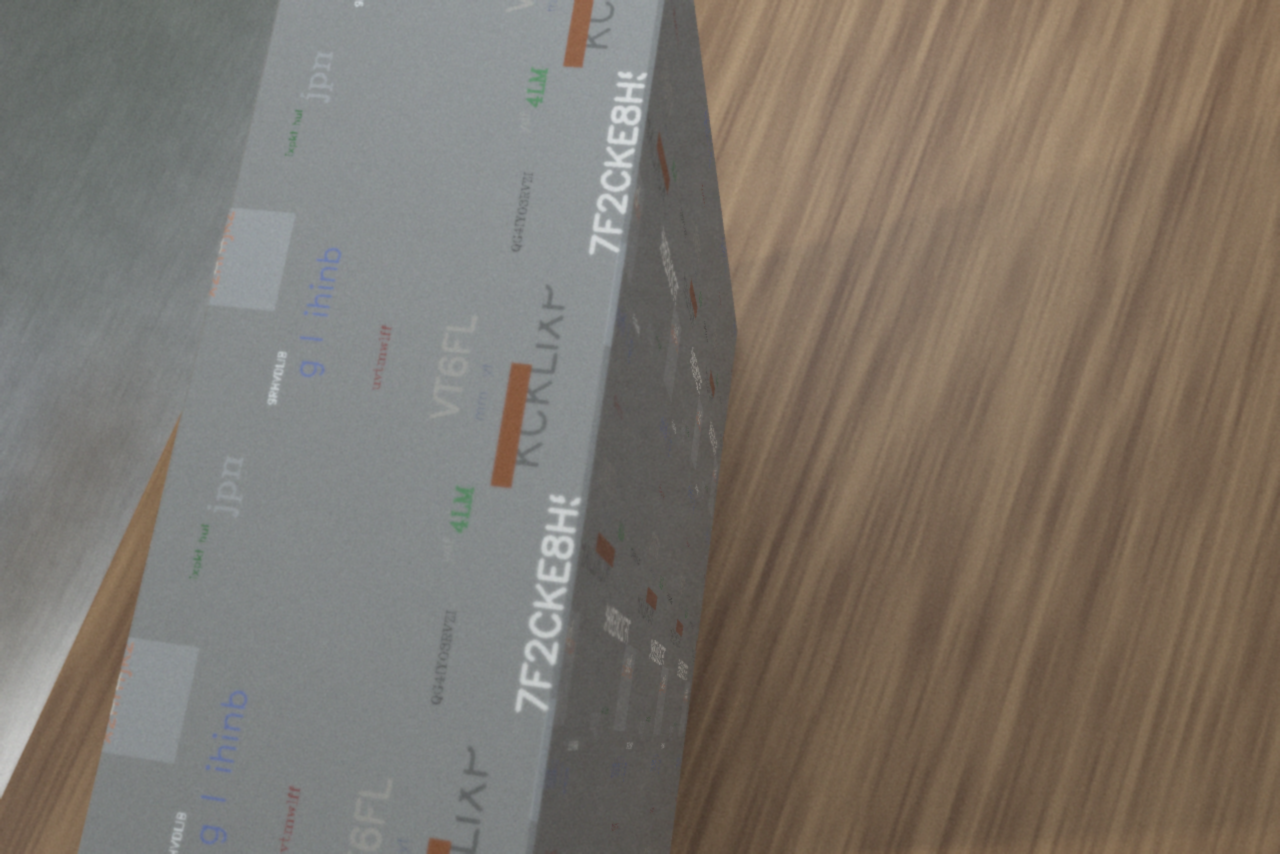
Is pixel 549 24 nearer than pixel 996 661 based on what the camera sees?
Yes

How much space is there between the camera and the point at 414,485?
17.4 centimetres

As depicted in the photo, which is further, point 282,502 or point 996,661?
point 996,661

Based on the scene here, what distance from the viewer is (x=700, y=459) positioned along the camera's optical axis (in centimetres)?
32.2

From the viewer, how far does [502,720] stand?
0.539ft

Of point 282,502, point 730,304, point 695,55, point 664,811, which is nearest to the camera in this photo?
point 282,502

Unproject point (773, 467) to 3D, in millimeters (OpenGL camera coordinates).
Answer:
(41, -13, -384)

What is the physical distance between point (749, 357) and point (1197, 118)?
0.532ft

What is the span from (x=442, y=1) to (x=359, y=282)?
0.155ft

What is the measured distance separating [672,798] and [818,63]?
0.242m

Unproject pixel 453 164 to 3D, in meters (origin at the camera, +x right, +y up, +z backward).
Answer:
(-0.028, 0.039, -0.186)

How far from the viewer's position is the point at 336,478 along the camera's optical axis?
0.176 metres

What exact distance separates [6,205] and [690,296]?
1076 millimetres

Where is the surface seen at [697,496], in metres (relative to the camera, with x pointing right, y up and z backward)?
(0.015, -0.018, -0.325)

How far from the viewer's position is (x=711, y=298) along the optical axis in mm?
305

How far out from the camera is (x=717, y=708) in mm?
368

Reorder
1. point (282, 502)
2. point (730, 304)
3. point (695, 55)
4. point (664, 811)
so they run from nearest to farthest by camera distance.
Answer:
point (282, 502) → point (695, 55) → point (664, 811) → point (730, 304)

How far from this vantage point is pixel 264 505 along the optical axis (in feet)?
0.577

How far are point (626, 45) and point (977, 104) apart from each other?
251 mm

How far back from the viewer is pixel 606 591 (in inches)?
7.71

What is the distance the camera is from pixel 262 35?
115.6cm

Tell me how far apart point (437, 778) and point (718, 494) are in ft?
0.748
